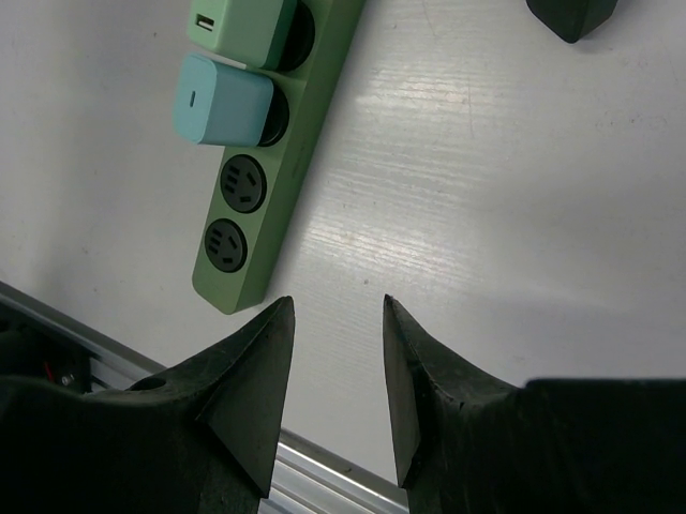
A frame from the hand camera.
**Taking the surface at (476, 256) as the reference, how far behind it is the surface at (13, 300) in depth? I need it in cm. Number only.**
27

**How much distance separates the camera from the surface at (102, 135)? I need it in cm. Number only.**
37

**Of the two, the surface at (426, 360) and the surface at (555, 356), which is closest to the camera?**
surface at (426, 360)

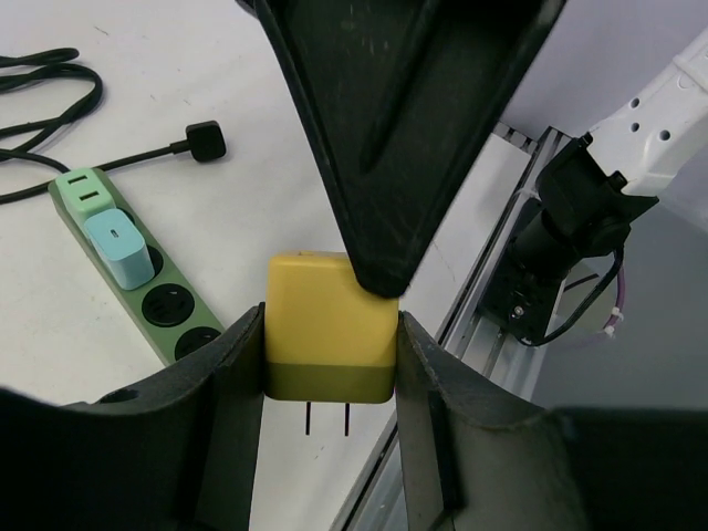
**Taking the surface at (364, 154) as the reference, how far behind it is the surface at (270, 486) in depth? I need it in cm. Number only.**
19

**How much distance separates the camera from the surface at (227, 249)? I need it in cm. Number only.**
40

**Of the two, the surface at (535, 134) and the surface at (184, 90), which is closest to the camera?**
surface at (184, 90)

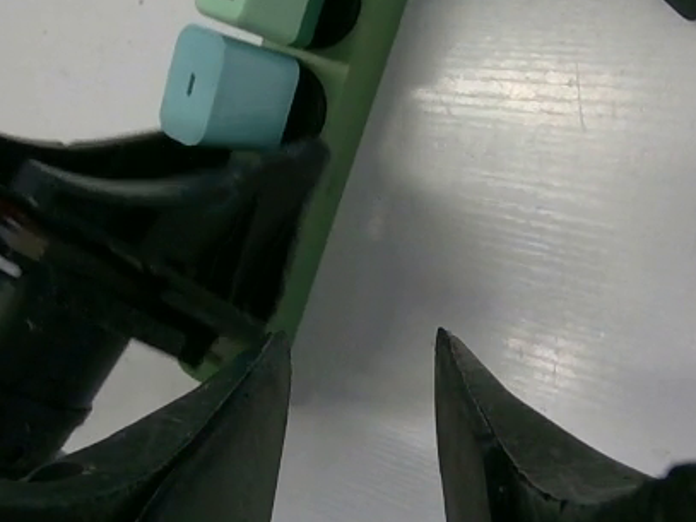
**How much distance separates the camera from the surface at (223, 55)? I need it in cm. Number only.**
25

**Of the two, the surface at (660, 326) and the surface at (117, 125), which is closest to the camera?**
surface at (660, 326)

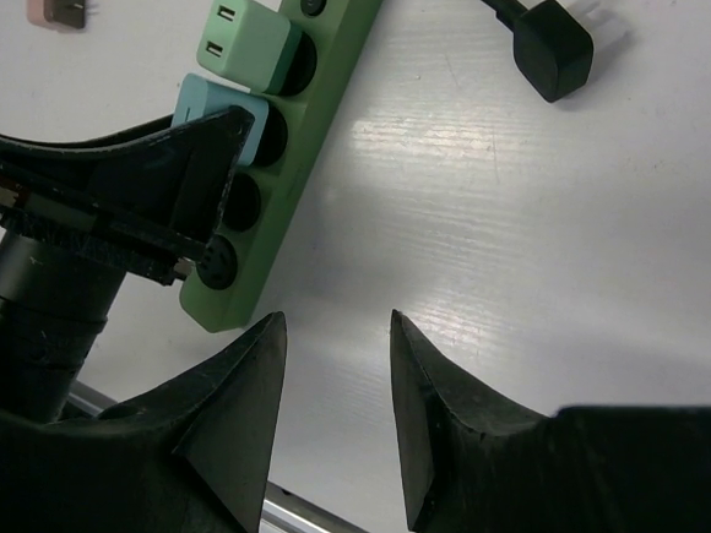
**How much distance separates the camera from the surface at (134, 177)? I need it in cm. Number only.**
23

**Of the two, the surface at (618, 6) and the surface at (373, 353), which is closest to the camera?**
surface at (618, 6)

